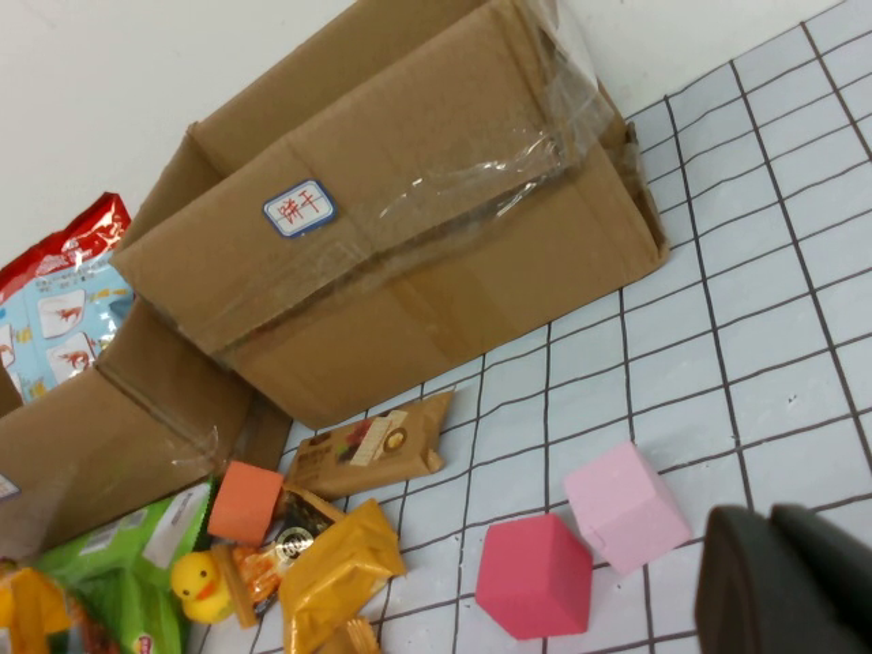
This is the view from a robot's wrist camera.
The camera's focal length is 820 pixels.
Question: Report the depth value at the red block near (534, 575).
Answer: 34.3 centimeters

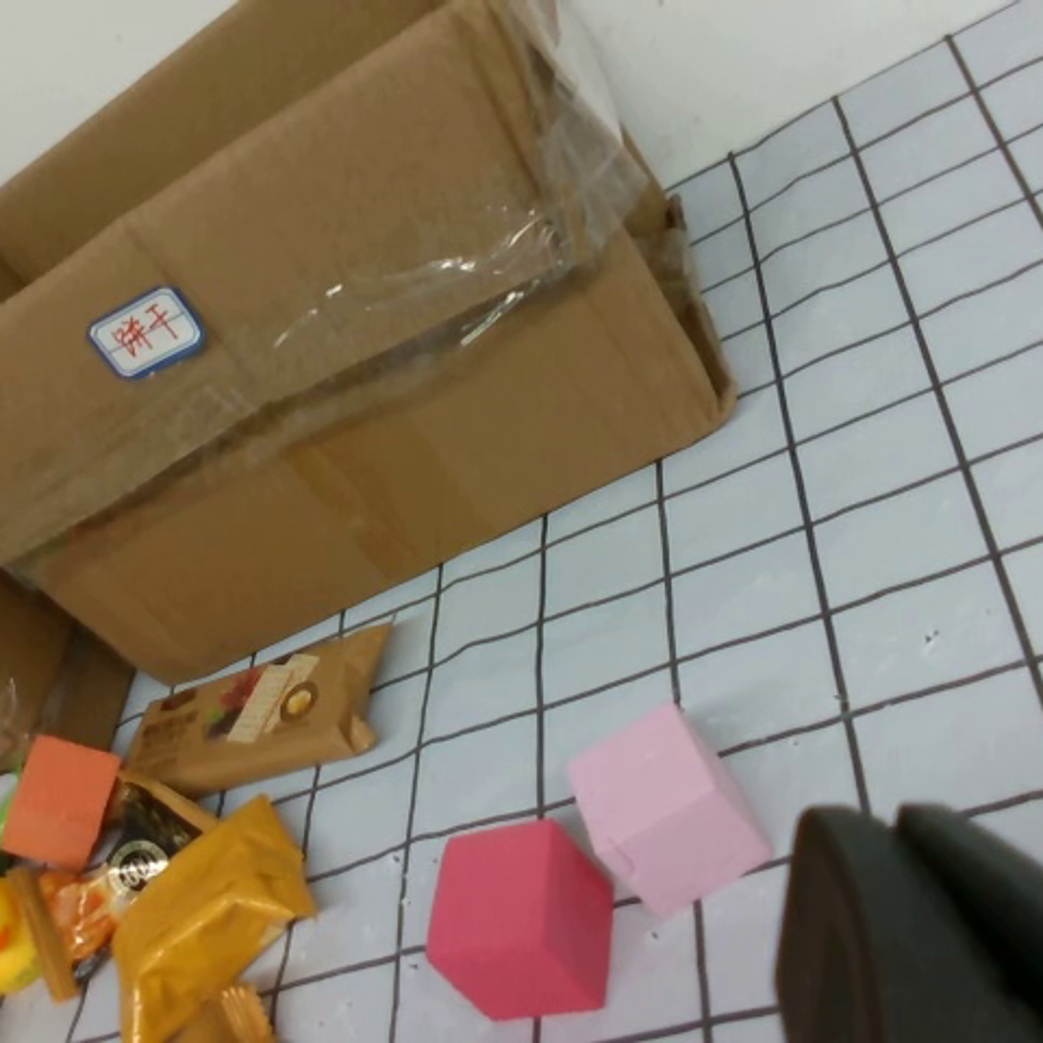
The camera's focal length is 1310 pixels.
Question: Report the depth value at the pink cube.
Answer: 34.3 centimeters

